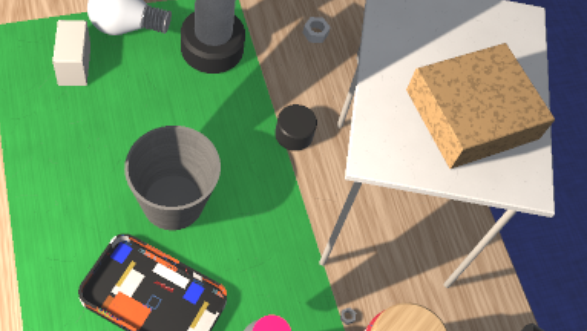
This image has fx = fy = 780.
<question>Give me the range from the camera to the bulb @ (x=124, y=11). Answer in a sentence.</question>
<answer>I'd estimate 80.0 cm.</answer>
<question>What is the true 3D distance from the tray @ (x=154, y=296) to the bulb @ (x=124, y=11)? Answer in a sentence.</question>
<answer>It's about 29.3 cm.</answer>
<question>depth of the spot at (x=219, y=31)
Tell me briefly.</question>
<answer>Around 78.7 cm.</answer>
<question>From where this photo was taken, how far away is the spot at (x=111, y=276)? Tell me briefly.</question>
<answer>Depth: 71.7 cm.</answer>
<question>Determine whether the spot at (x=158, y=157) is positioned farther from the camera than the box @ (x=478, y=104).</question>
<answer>yes</answer>
